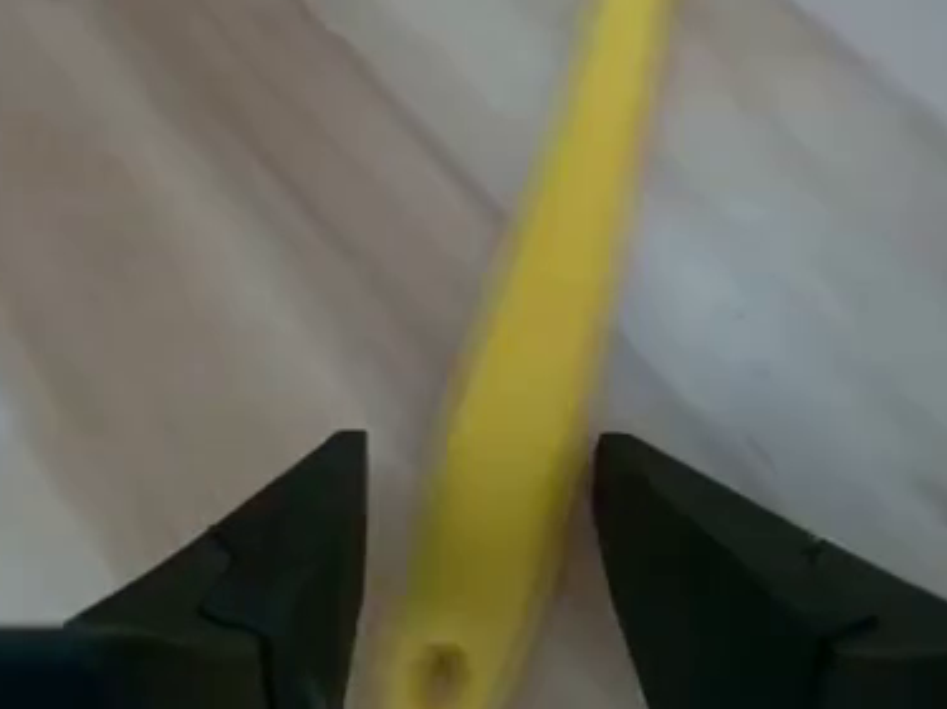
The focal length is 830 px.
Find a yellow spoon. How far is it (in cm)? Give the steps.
Pixel: (503, 483)
Endpoints: (492, 293), (609, 323)
Size in pixels = √((609 - 492)² + (323 - 293)²) = 121 px
Real size ≈ 1.6 cm
Depth = focal length · real size / size in pixels = 830 · 1.6 / 121 = 11.0 cm
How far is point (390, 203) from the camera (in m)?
0.122
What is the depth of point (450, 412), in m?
0.113
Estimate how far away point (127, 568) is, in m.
0.117
